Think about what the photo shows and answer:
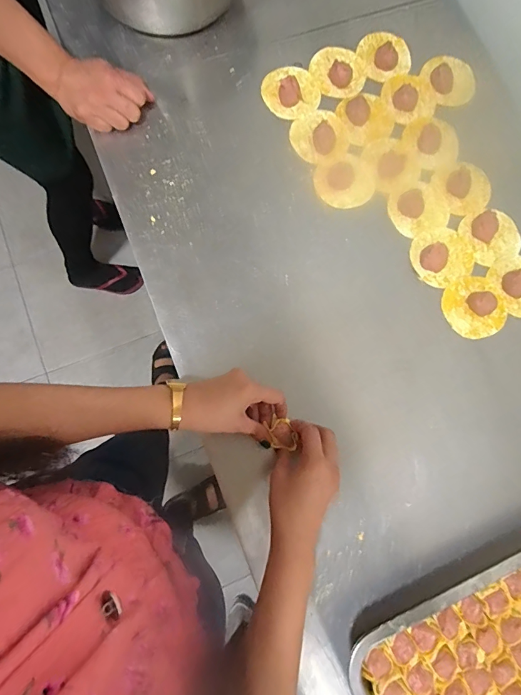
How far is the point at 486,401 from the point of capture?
0.51 m

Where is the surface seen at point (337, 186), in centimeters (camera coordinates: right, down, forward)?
(10.5, -22.1, 55.1)

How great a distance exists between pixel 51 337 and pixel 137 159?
2.787ft

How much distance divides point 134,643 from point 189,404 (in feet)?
0.71

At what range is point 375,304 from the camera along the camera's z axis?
526mm

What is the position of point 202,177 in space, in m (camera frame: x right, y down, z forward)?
(-0.079, -0.232, 0.547)

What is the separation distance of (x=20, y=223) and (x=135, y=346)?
22.43 inches

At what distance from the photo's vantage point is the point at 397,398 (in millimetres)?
497

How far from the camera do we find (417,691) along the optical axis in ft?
1.33

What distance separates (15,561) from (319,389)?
0.37 metres

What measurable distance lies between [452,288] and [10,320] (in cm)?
124.7

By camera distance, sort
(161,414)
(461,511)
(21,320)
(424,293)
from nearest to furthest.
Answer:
(161,414) → (461,511) → (424,293) → (21,320)

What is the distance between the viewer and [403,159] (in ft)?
1.84

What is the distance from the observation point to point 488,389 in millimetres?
509

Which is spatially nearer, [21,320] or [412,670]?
[412,670]

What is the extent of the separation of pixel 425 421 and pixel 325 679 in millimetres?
306

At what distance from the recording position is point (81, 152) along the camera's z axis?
0.90 metres

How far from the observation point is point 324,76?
0.58 m

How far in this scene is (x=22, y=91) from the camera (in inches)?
28.40

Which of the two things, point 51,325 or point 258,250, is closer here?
point 258,250

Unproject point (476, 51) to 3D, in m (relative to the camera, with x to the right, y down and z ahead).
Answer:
(0.360, -0.493, 0.666)

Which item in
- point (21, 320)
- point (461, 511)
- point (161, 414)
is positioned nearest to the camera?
point (161, 414)
